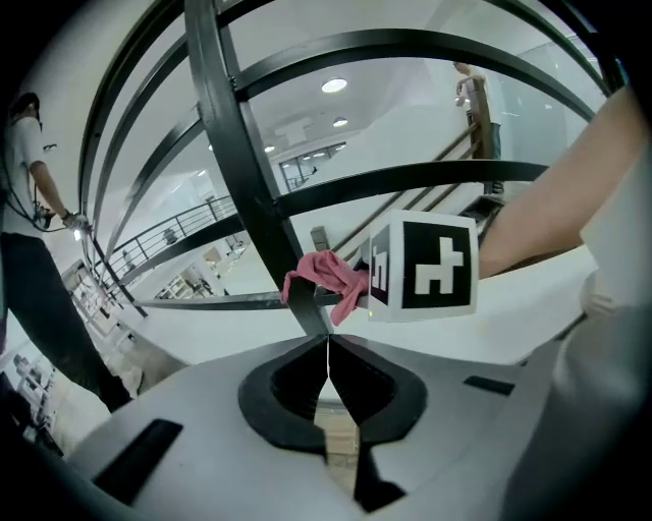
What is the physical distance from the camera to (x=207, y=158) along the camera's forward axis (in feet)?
12.279

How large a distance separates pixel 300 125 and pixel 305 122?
0.228 m

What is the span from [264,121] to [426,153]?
18.199 feet

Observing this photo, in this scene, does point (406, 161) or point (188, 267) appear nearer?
point (406, 161)

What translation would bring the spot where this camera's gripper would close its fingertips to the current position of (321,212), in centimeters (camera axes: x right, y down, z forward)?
(-7.5, -60.6, 169.5)

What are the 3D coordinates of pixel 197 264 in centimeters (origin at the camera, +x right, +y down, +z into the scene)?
(-361.5, 17.0, 354.4)

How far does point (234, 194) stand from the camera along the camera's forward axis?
0.771 feet

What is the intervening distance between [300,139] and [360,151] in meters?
5.239

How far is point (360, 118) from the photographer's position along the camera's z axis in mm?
4785

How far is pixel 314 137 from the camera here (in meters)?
5.305

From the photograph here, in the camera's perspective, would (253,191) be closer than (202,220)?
Yes

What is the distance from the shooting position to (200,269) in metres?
3.638

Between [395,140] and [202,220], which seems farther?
[202,220]

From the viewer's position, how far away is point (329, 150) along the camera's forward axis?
605.9 cm

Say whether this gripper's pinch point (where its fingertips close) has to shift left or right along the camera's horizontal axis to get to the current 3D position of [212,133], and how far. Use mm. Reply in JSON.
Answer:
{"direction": "left", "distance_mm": 204}

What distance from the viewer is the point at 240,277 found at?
2526mm

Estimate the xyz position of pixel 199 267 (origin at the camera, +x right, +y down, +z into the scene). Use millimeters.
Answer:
(-3595, 258, 3603)

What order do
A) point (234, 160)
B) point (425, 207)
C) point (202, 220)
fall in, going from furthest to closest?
point (202, 220) > point (425, 207) > point (234, 160)

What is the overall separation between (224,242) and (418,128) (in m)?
6.080

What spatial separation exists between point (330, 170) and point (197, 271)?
4.529m

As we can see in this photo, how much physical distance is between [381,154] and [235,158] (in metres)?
1.693

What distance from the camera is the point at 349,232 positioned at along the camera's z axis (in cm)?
186.0

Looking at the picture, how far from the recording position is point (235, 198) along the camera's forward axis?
239 mm

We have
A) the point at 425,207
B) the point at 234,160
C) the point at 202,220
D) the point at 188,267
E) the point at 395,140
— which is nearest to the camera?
the point at 234,160

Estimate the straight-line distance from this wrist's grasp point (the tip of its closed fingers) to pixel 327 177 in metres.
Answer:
1.789

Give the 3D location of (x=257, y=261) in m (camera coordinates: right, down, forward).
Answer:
(-1.094, 0.047, 2.292)

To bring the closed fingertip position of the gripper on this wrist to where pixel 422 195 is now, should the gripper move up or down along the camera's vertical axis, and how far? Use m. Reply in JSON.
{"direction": "up", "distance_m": 0.756}
